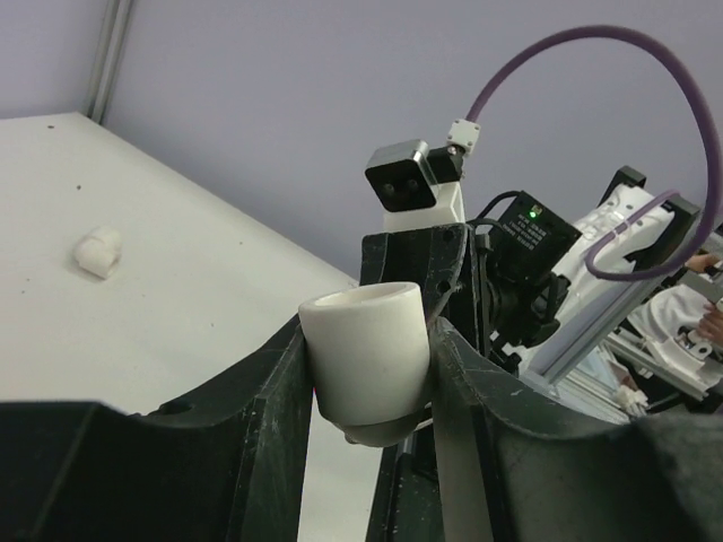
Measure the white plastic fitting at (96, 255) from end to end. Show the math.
Actual span ~ 5.7 cm
Endpoints: (89, 271), (110, 228)
Span in pixels = sqrt((110 - 89)**2 + (271 - 228)**2) = 48 px
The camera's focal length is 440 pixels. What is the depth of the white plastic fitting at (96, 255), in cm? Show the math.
Distance = focal length * actual span / span in pixels = 440 * 5.7 / 48 = 52.2 cm
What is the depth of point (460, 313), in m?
0.27
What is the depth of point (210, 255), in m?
0.65
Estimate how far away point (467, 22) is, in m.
0.66
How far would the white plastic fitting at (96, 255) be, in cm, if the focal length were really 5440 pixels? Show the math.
Distance = focal length * actual span / span in pixels = 5440 * 5.7 / 48 = 646.0 cm
